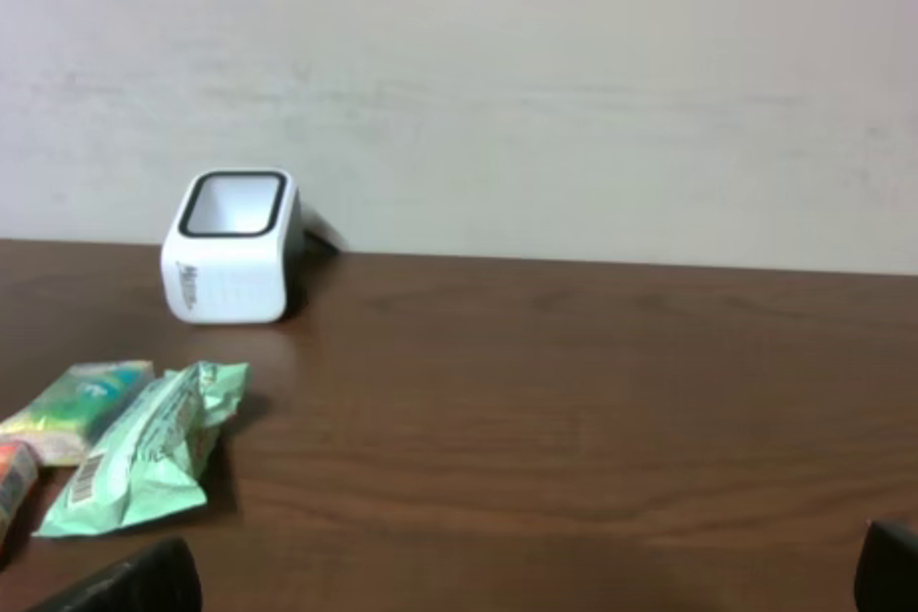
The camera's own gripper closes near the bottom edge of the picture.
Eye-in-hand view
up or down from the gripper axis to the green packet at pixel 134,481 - down
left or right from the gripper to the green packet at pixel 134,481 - left
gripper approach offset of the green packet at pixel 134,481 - 0.174 meters
